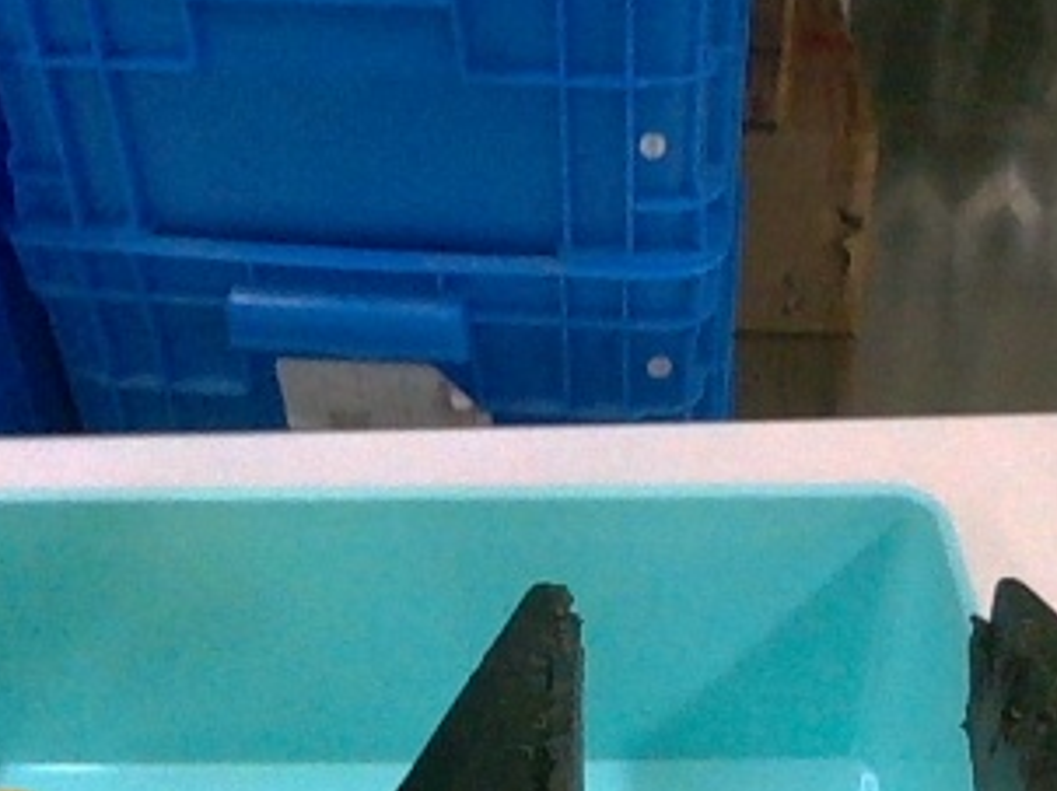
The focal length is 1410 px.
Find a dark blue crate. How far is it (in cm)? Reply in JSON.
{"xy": [176, 330], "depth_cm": 63.0}
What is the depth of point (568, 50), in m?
0.547
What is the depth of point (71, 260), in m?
0.614
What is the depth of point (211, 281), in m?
0.612
